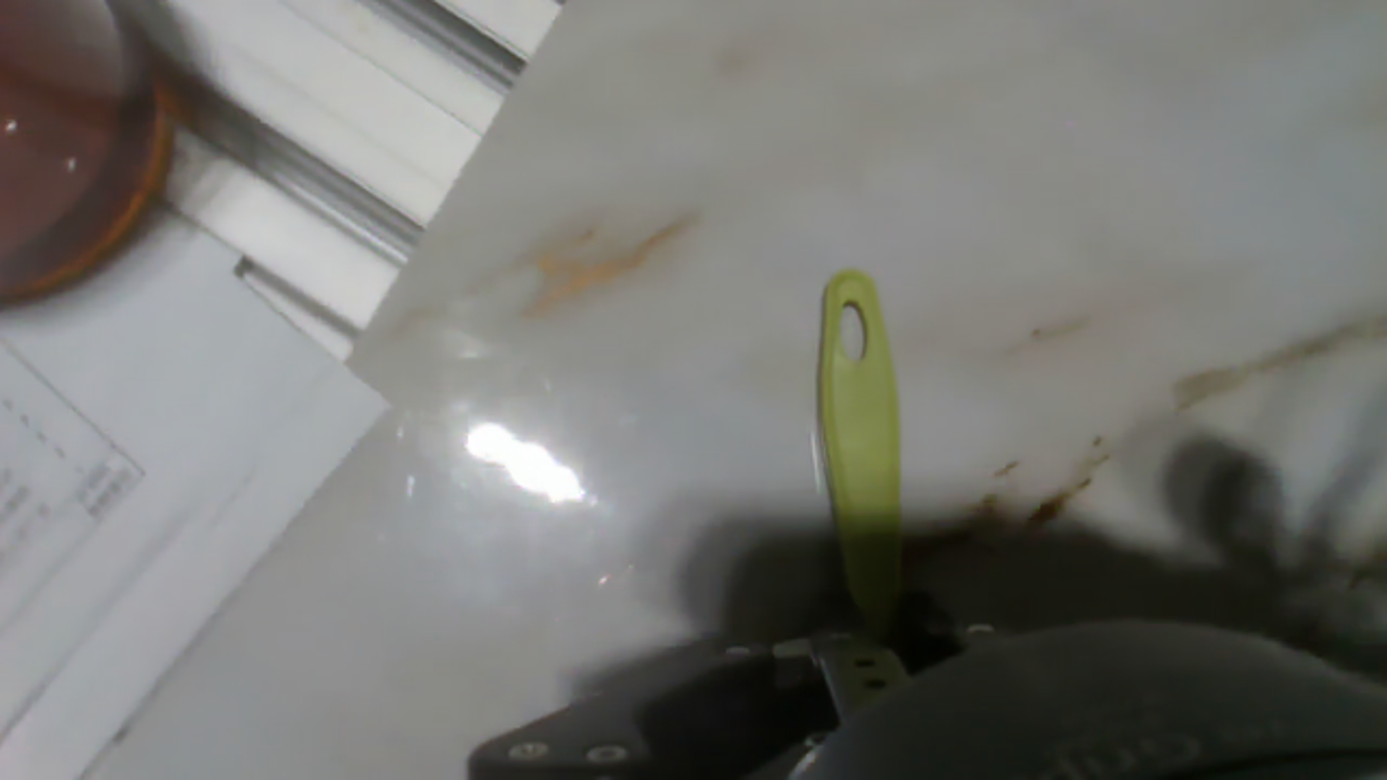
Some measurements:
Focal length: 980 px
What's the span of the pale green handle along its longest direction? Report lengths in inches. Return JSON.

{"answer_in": 3.0}

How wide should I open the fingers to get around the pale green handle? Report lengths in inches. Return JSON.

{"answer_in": 0.7}

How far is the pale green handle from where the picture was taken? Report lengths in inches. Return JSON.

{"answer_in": 8.6}

